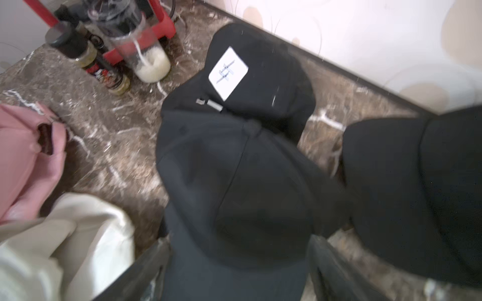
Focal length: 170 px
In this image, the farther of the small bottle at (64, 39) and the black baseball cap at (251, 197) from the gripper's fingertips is the small bottle.
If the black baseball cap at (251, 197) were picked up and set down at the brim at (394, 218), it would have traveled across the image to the right.
